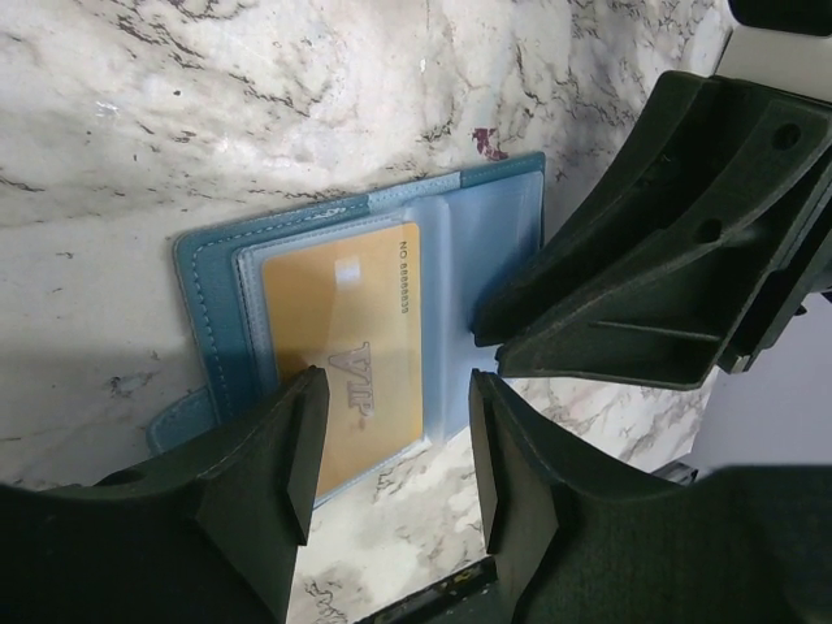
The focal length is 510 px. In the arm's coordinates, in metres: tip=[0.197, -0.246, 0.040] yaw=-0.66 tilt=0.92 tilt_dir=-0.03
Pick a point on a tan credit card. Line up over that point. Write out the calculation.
Tan credit card: pixel (342, 298)
Where the gripper would land: (348, 359)
Offset right in the picture ≈ 0.000 m
Offset up in the picture ≈ 0.021 m
Picture right, in the arm's axes = (cos(yaw), sin(yaw)) = (cos(-0.66), sin(-0.66)) = (0.790, -0.613)
Picture up, in the arm's axes = (-sin(yaw), cos(yaw)) = (0.613, 0.790)
Move = offset right × picture right + offset up × picture up = 0.000 × (0.790, -0.613) + 0.021 × (0.613, 0.790) = (0.013, 0.017) m
Target = tip + move = (0.197, -0.246) + (0.013, 0.017) = (0.210, -0.229) m
Distance to move = √(0.013² + 0.017²) = 0.021 m
Lined up already (within 0.02 m)? 0.021 ≥ 0.02, so no
